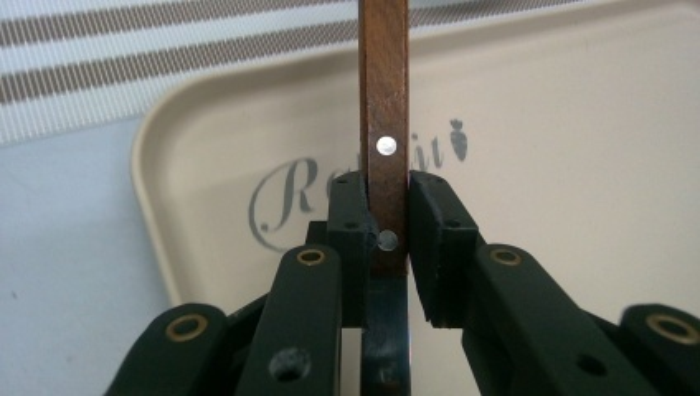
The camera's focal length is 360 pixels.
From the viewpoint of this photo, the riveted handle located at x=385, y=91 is 9 centimeters away.
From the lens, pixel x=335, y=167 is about 14 centimeters away.
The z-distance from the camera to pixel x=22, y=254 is 11 centimeters.
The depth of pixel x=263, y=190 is 13 centimeters.
